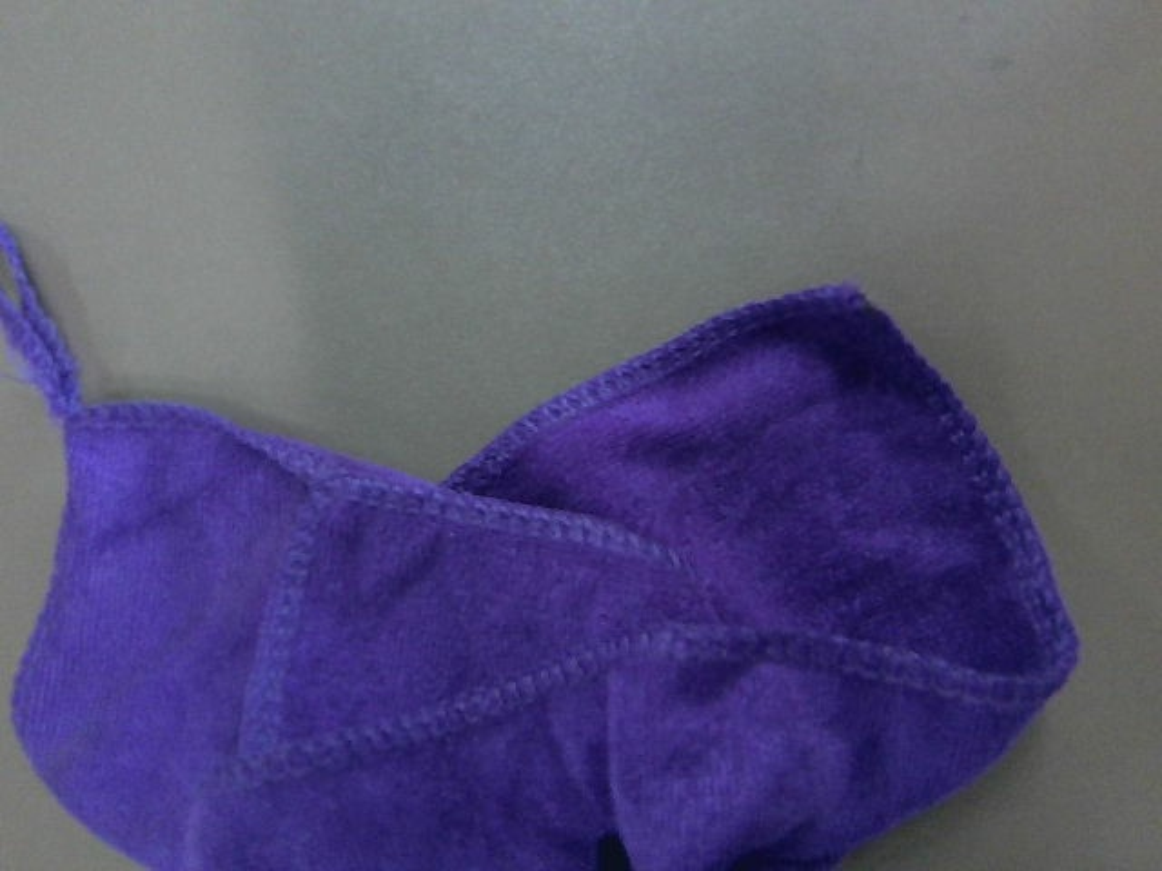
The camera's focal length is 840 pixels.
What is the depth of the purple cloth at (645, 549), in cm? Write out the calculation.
True size ≈ 19.7 cm
Edges: (59, 549), (1041, 549)
Size in the image = 1041 − 59 = 982 px
Depth = focal length × true size / size in the image = 840 × 19.7 / 982 = 16.9 cm
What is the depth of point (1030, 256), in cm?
16.3
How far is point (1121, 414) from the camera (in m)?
0.162
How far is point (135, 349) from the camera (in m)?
0.179
